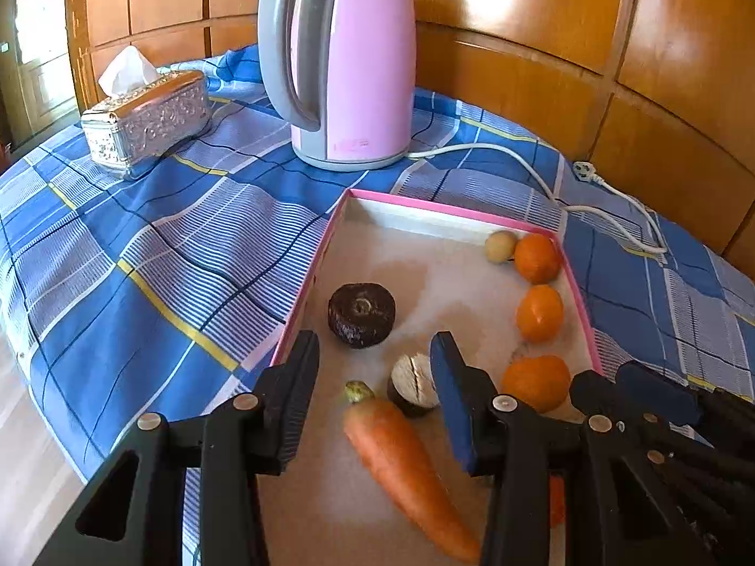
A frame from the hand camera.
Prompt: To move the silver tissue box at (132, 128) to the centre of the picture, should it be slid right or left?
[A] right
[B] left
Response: [A]

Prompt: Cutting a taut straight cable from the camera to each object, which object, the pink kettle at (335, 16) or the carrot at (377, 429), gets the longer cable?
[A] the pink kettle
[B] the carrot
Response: [A]

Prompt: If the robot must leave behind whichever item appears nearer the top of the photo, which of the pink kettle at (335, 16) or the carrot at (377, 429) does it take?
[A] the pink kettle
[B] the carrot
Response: [B]

